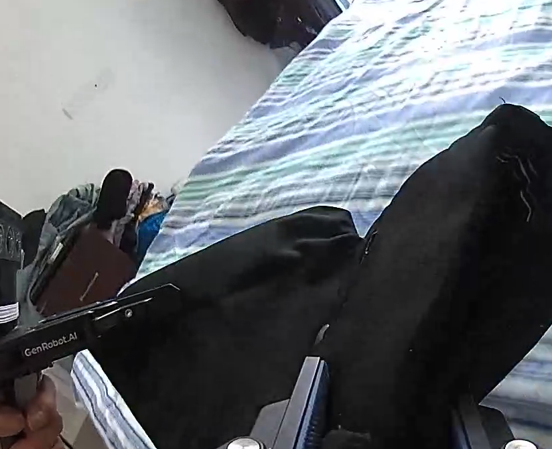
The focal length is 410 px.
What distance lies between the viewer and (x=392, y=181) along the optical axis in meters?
0.447

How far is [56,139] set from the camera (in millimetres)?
1869

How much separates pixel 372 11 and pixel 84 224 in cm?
141.8

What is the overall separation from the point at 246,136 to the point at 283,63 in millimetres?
2029

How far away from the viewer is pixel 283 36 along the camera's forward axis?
8.169ft

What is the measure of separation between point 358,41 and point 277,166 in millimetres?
513

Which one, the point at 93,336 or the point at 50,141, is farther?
the point at 50,141

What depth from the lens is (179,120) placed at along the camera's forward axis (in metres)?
2.286

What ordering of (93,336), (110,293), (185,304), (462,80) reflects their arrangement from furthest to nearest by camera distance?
1. (110,293)
2. (462,80)
3. (185,304)
4. (93,336)

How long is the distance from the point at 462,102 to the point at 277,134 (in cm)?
41.9

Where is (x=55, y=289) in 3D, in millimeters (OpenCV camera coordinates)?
(-899, 225, 1475)

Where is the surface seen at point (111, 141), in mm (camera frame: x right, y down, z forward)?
(-891, -445, 2048)

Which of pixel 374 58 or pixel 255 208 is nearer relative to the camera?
pixel 255 208

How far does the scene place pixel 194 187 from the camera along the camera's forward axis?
0.924m

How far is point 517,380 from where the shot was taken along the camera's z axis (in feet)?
0.651

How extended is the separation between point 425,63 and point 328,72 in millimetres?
333

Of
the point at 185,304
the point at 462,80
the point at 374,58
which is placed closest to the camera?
the point at 185,304

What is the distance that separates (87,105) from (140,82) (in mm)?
334

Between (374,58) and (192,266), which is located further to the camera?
(374,58)

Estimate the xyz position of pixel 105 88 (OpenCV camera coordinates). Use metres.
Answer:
(-0.954, -0.729, 2.022)

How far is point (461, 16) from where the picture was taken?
2.407ft

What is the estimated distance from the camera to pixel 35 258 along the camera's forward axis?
1.575 m

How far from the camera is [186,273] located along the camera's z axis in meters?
0.258
